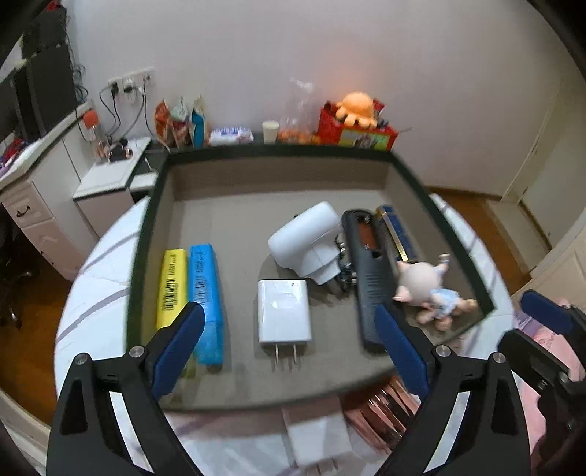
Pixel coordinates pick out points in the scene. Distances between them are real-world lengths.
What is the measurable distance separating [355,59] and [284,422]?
1199 millimetres

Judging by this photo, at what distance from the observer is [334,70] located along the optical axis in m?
0.795

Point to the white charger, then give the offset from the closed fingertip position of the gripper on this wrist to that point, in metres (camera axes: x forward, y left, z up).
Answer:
[284,310], offset (0.024, 0.002, -0.014)

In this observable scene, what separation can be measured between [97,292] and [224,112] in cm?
97.6

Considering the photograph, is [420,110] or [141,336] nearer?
[141,336]

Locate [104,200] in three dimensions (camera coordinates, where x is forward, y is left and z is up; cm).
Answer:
(66.9, 72.9, 16.3)

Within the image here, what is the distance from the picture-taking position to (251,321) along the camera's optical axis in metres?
0.167

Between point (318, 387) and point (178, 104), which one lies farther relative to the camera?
point (178, 104)

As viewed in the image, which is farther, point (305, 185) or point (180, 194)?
point (305, 185)

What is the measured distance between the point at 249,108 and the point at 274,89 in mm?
144

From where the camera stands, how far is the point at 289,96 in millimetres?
835

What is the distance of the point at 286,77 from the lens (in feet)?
2.641

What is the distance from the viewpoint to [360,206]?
0.263 meters

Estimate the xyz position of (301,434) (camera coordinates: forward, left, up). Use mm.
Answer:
(106, -9, -125)

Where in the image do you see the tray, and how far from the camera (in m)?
(154, 234), 0.166 m

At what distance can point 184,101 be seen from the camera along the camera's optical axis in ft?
2.602

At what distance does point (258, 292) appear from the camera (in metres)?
0.162

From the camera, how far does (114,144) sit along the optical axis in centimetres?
74.7
